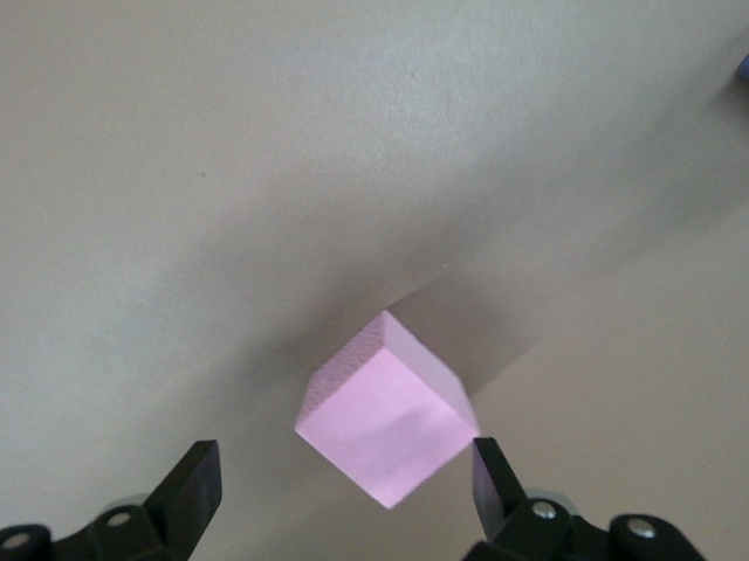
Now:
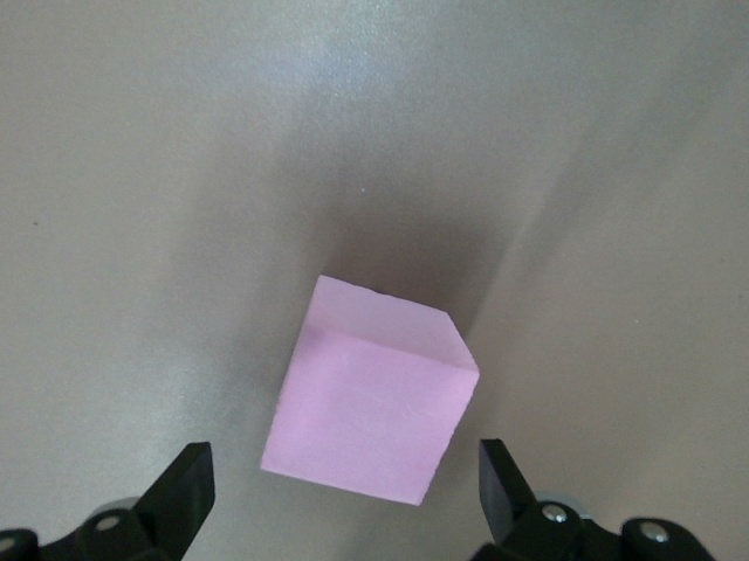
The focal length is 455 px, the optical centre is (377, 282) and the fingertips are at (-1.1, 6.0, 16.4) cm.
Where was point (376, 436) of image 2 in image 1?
[387, 445]
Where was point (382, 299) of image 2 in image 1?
[423, 349]
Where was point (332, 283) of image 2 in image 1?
[394, 321]
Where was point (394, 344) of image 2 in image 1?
[431, 386]
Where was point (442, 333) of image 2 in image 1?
[457, 392]
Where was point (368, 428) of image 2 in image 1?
[385, 436]
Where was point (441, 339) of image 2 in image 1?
[456, 396]
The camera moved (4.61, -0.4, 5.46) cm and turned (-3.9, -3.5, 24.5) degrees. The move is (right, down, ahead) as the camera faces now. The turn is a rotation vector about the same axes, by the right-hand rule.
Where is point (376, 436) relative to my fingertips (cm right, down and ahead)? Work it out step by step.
Same point in image 1: (387, 445)
Lens distortion: small
With the camera's turn undone = (387, 445) rotated by (3.9, 3.5, -24.5) degrees = (473, 389)
Shift in x = 473 − 376 = 97 px
Pixels from centre = 473 − 377 = 96 px
Depth = (focal length × move right − pixels from centre × move ahead) / shift = (455 × 4.61 − 96 × 5.46) / 97 = (2097.55 − 524.16) / 97 = 1573.39 / 97 = 16.2 cm
Right of the camera = (x − centre x) × depth / focal length = (376 − 377) × 16.2 / 455 = 0.0 cm
Down from the camera = (y − centre y) × depth / focal length = (436 − 282) × 16.2 / 455 = 5.5 cm
Offset = (right, down, depth) − fingertips = (0.0, 5.5, 16.2) − (-1.1, 6.0, 16.4) = (1.1, -0.5, -0.2) cm
Would closing now pinch that exact spot? yes
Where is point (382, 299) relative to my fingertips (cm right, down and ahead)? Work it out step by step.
Same point in image 1: (423, 349)
Lens distortion: small
With the camera's turn undone = (423, 349) rotated by (3.9, 3.5, -24.5) degrees = (467, 288)
Shift in x = 467 − 382 = 85 px
Pixels from centre = 467 − 377 = 90 px
Depth = (focal length × move right − pixels from centre × move ahead) / shift = (455 × 4.61 − 90 × 5.46) / 85 = (2097.55 − 491.4) / 85 = 1606.15 / 85 = 18.9 cm
Right of the camera = (x − centre x) × depth / focal length = (382 − 377) × 18.9 / 455 = 0.2 cm
Down from the camera = (y − centre y) × depth / focal length = (299 − 282) × 18.9 / 455 = 0.7 cm
Offset = (right, down, depth) − fingertips = (0.2, 0.7, 18.9) − (-1.1, 6.0, 16.4) = (1.3, -5.3, 2.5) cm
Would closing now pinch that exact spot? no
